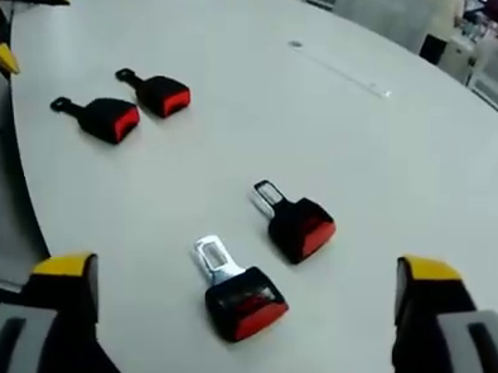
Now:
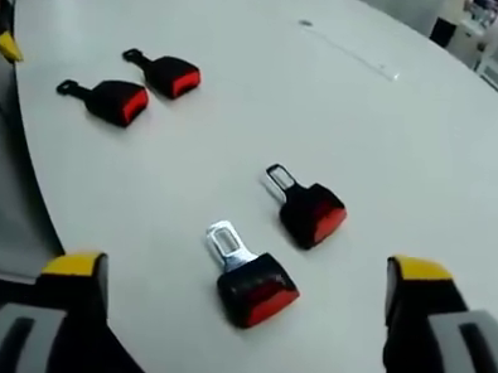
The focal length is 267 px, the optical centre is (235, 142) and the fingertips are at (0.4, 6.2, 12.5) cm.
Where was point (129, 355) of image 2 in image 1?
out of view
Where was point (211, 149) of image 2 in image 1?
[200, 166]
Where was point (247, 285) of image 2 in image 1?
[235, 298]
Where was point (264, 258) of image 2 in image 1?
[251, 272]
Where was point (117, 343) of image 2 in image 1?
[107, 358]
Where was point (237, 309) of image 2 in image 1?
[225, 323]
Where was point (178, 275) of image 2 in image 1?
[166, 289]
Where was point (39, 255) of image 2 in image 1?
[28, 263]
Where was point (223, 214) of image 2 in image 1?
[211, 229]
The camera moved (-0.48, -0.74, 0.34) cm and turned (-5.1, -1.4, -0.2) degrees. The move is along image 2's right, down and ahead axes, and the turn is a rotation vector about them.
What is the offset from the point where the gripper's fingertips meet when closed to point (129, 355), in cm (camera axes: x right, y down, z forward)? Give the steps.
In image 1: out of view, so can't triangulate
Depth ~ 13.7 cm
Right of the camera ~ -7.8 cm
Down from the camera ~ 15.6 cm
From the fingertips = (right, down, depth) - fingertips = (-7.8, 15.6, 13.7) - (0.4, 6.2, 12.5) = (-8.2, 9.4, 1.2) cm
Would closing now pinch that exact spot? no
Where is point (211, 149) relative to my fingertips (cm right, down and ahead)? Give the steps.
In image 1: (200, 166)
Lens distortion: small
Without the rotation = (200, 166) rotated by (5.1, 1.4, 0.2) degrees = (207, 142)
Disparity in y = 142 - 149 = -7 px, too small to triangulate
Depth ~ 28.2 cm
Right of the camera = (x - centre x) * depth / focal length = (211 - 235) * 28.2 / 267 = -2.5 cm
Down from the camera = (y - centre y) * depth / focal length = (149 - 142) * 28.2 / 267 = 0.7 cm
From the fingertips = (right, down, depth) - fingertips = (-2.5, 0.7, 28.2) - (0.4, 6.2, 12.5) = (-2.9, -5.5, 15.7) cm
Would closing now pinch that exact spot? no
